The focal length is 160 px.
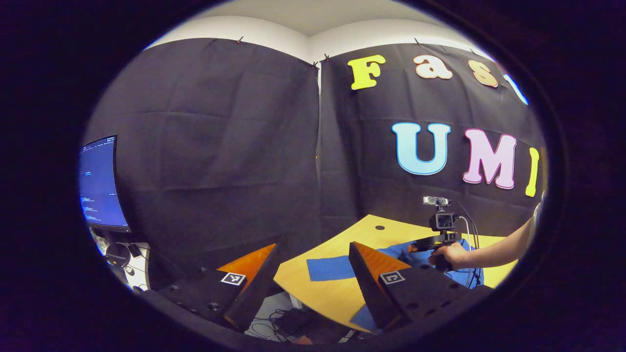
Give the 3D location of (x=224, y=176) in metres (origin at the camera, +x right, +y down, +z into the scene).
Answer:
(-0.417, -0.015, 0.654)

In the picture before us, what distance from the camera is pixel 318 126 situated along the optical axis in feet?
3.557

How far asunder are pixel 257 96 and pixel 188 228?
0.853 meters

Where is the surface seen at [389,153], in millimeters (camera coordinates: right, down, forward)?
(442, -167, 819)

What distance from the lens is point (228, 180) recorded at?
66.9cm

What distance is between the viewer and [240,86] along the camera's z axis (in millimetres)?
634

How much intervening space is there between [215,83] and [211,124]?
26.2 centimetres

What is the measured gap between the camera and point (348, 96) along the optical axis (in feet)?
3.037

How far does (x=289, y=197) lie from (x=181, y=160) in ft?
2.165

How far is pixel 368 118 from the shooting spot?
33.97 inches

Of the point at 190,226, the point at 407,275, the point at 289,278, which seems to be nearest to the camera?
the point at 407,275

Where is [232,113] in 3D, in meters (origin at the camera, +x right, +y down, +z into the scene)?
(-0.397, -0.368, 0.639)

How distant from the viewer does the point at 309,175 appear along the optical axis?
1057 mm

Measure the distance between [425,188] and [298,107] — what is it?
96.4 centimetres

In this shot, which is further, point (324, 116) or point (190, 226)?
point (324, 116)

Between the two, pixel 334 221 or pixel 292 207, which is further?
pixel 334 221

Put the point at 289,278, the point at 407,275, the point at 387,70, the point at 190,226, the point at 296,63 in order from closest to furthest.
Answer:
the point at 407,275
the point at 289,278
the point at 190,226
the point at 387,70
the point at 296,63

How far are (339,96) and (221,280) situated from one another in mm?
1202

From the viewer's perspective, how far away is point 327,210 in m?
1.143

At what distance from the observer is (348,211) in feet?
3.547

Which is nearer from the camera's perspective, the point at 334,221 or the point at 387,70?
the point at 387,70

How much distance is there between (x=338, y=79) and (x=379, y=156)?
28.93 inches

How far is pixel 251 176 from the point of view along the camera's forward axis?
758mm
